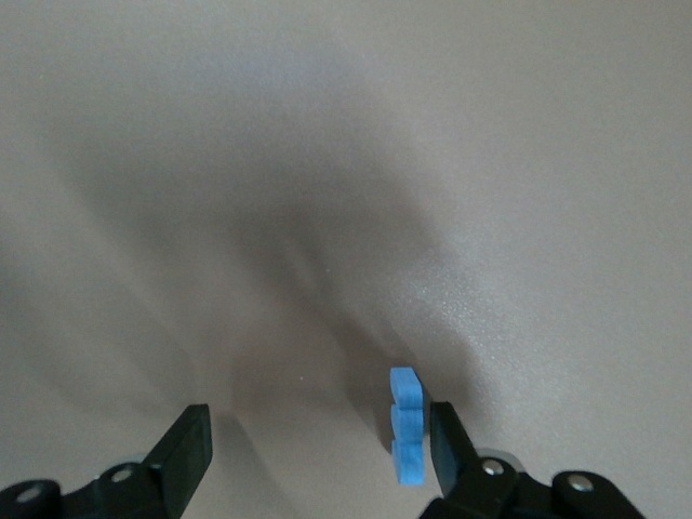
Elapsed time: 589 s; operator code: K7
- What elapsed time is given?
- 589 seconds
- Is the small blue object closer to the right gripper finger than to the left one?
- Yes, it is closer to the right finger.
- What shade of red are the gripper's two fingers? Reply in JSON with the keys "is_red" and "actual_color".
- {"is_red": false, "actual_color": "black"}
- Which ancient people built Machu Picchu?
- The Inca built Machu Picchu.
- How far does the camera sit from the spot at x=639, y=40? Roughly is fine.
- 14 centimetres
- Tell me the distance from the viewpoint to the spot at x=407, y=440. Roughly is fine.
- 13 centimetres
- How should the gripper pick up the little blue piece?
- Pinch it gently by its sides.
